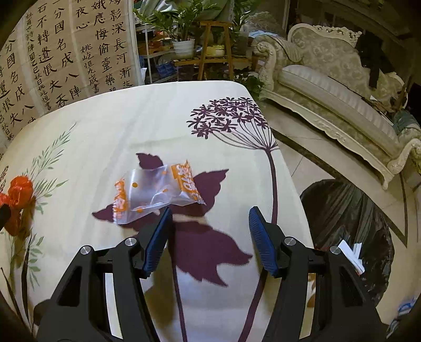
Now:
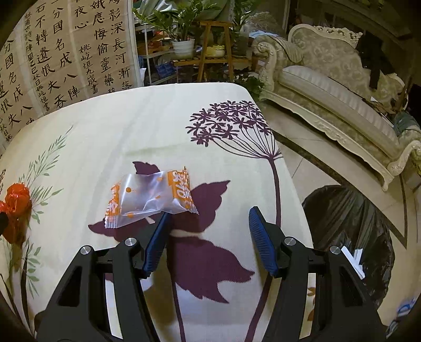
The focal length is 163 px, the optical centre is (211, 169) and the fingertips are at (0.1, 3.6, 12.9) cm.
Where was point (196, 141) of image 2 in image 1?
[197, 134]
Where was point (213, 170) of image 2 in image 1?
[213, 161]
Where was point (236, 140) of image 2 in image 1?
[234, 133]
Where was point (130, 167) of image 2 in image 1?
[132, 162]
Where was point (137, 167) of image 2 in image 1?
[140, 158]
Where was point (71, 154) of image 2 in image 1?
[74, 152]
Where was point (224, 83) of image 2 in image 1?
[223, 81]
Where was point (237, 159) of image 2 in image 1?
[236, 150]
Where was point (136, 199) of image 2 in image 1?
[143, 194]
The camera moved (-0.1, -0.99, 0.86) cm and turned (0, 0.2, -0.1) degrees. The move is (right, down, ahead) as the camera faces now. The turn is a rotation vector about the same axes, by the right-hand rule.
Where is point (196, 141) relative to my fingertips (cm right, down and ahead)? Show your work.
Match in image 1: (197, 134)
Lens distortion: small
Corrected for the turn = (197, 134) rotated by (0, -0.2, 0.1) degrees = (196, 134)
Disparity in y = 134 - 141 = -7 px, too small to triangulate
Estimated depth: about 17.6 cm
Right of the camera = (x - centre x) * depth / focal length = (196 - 211) * 17.6 / 163 = -1.6 cm
Down from the camera = (y - centre y) * depth / focal length = (141 - 169) * 17.6 / 163 = -3.0 cm
Offset = (right, down, depth) - fingertips = (-1.6, -3.0, 17.6) - (0.1, 3.6, 12.9) = (-1.7, -6.6, 4.7) cm
Would closing now pinch that exact spot? no
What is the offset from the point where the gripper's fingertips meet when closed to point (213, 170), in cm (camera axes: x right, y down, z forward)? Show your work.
Match in image 1: (213, 161)
Lens distortion: small
Corrected for the turn = (213, 161) rotated by (0, -0.2, 0.1) degrees = (212, 161)
Disparity in y = 161 - 170 = -9 px, too small to triangulate
Estimated depth: about 15.2 cm
Right of the camera = (x - centre x) * depth / focal length = (213 - 211) * 15.2 / 163 = 0.2 cm
Down from the camera = (y - centre y) * depth / focal length = (170 - 169) * 15.2 / 163 = 0.1 cm
Offset = (right, down, depth) - fingertips = (0.2, 0.1, 15.2) - (0.1, 3.6, 12.9) = (0.1, -3.5, 2.3) cm
Would closing now pinch that exact spot? no
